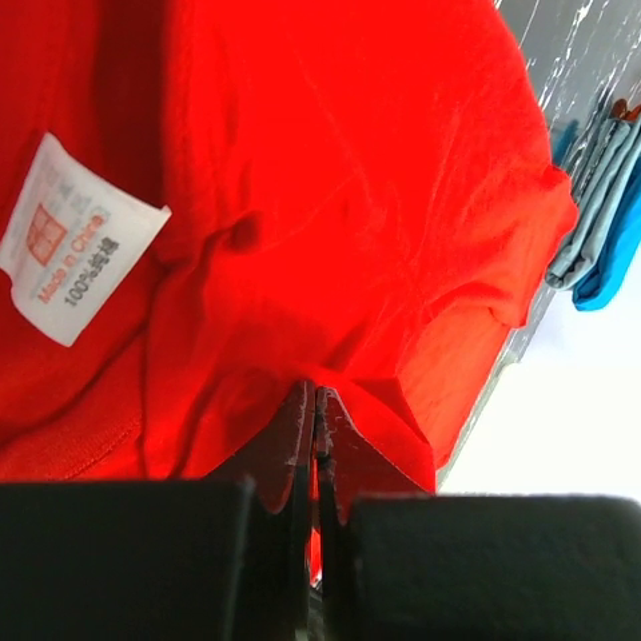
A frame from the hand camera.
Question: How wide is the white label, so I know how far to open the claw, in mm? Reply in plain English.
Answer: That'd be about 21 mm.

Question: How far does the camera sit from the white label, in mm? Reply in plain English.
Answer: 82 mm or so.

